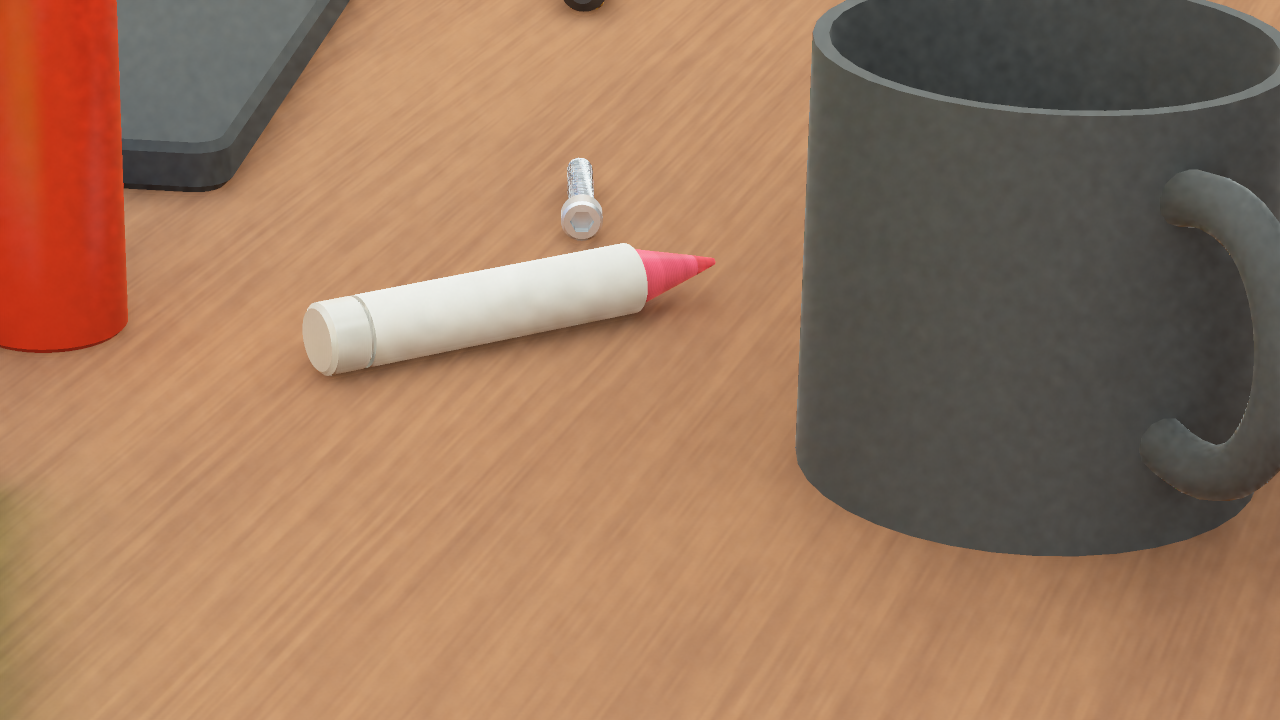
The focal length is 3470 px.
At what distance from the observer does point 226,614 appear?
593mm

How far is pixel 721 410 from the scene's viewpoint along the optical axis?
681 mm

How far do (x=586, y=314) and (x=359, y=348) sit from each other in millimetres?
53

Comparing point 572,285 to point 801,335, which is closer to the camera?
point 801,335

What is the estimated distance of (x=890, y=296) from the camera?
2.019 ft

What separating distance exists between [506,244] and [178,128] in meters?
0.09

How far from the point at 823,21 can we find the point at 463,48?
27.5 centimetres

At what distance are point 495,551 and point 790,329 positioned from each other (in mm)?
125

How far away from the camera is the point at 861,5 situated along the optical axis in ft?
2.14

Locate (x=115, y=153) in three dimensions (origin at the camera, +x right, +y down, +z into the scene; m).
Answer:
(-0.105, -0.041, 0.696)

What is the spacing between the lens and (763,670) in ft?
1.90

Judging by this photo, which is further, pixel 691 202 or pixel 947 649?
pixel 691 202

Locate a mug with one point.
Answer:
(1041,270)

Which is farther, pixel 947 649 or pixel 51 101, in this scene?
pixel 51 101

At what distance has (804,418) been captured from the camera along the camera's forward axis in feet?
2.13

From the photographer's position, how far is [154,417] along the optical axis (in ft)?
2.20

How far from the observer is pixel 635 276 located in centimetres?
71.9

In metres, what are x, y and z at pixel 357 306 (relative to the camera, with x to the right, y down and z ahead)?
(-0.056, -0.011, 0.689)
